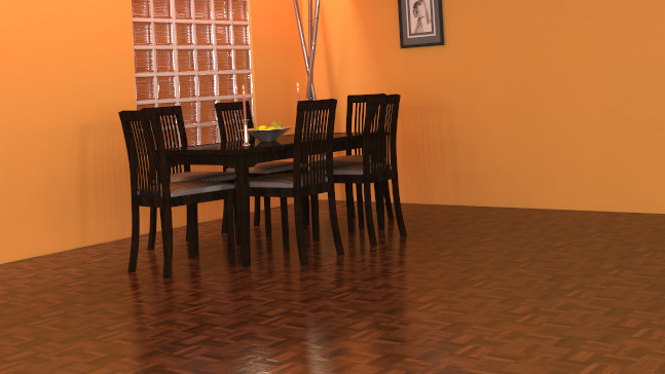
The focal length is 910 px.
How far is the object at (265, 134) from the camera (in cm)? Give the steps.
Endpoints: (245, 129), (289, 128)
Physical span ≈ 24.7 cm
Span in pixels = √((289 − 245)² + (129 − 128)²) = 44 px
Depth = focal length × physical span ÷ span in pixels = 910 × 24.7 ÷ 44 = 510.8 cm
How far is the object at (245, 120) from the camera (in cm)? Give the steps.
Endpoints: (243, 86), (246, 148)
Physical span ≈ 33.0 cm
Span in pixels = √((246 − 243)² + (148 − 86)²) = 62 px
Depth = focal length × physical span ÷ span in pixels = 910 × 33.0 ÷ 62 = 484.4 cm
